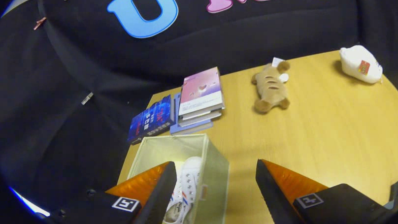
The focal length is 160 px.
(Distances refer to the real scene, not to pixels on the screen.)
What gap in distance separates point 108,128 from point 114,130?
5.6 cm

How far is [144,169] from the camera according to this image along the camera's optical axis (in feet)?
1.295

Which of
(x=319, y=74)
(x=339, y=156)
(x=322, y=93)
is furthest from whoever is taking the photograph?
(x=319, y=74)

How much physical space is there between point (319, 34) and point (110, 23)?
109.6 cm

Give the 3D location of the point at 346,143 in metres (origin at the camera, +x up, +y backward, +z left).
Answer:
(-0.111, -0.293, -0.392)

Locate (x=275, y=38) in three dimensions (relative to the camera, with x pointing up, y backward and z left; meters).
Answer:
(0.405, -0.635, -0.361)

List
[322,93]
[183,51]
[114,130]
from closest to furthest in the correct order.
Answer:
[322,93]
[183,51]
[114,130]

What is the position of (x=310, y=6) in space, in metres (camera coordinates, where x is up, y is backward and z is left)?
(0.582, -0.468, -0.524)

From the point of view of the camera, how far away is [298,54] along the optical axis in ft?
2.236

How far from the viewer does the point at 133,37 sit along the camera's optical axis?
688mm

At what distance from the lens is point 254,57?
73.1cm

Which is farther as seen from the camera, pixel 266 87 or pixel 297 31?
pixel 297 31

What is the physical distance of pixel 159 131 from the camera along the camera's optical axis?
661 mm

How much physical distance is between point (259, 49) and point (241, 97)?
0.317 metres

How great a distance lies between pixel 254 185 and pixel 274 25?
29.29 inches

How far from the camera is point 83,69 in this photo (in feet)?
2.692

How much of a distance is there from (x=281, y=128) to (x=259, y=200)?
0.823 ft

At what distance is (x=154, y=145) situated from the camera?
1.429 feet

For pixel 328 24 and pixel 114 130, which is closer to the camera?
pixel 328 24

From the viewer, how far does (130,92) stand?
1.004 meters

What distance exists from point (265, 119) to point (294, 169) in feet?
0.696

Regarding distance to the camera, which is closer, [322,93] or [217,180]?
[217,180]

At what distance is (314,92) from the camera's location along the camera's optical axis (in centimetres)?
46.3
